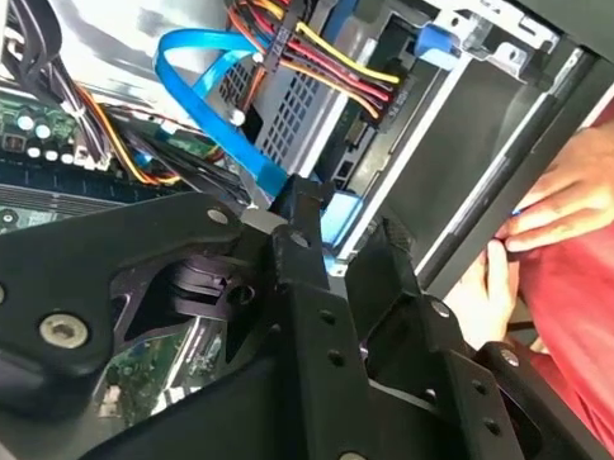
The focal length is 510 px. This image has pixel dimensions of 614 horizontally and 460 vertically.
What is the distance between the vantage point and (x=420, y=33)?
0.189 metres

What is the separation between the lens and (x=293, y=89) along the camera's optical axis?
23.8 cm

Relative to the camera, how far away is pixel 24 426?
0.202 feet

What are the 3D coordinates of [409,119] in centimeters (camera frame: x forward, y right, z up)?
(21.5, 4.3, 4.6)

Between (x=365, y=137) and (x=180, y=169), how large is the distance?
113 millimetres

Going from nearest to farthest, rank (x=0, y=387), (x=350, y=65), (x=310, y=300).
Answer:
(x=0, y=387) → (x=310, y=300) → (x=350, y=65)

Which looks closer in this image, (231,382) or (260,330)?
(231,382)

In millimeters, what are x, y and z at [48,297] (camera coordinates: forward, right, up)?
(69, -36, -9)

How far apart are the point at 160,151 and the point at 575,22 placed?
0.660 ft

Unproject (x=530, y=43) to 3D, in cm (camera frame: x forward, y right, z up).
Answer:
(19.5, 8.6, 7.1)

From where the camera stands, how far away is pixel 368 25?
0.644ft

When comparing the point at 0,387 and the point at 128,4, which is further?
the point at 128,4

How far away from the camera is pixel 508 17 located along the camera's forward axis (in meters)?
0.182

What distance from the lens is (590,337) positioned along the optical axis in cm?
69.6

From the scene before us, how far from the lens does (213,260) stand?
0.105 metres

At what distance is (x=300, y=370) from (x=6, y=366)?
0.127 ft

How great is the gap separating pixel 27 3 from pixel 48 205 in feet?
0.599

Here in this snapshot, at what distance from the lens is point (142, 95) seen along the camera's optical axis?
0.322 m

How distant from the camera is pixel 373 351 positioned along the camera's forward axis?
0.122 m

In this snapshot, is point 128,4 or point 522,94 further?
point 128,4

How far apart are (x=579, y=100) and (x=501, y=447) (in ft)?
0.611

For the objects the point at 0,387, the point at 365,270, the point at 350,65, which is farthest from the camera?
the point at 350,65
